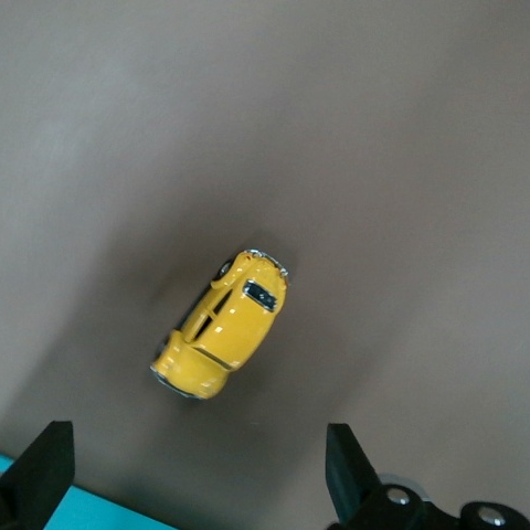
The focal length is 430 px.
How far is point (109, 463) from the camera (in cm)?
31.1
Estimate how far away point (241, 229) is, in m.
0.292
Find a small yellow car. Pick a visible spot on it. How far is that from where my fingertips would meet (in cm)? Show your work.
Where the fingertips would meet: pixel (201, 431), depth ≈ 16.4 cm
Small yellow car: pixel (229, 320), depth ≈ 26.5 cm
Forward = object depth - fingertip depth = 26.5 - 16.4 = 10.1 cm
Right of the fingertips ≈ 1.1 cm
Down from the fingertips ≈ -3.1 cm
Distance = √(forward² + right² + down²) = √(10.1² + 1.1² + (-3.1)²) = 10.6 cm
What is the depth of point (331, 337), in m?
0.327
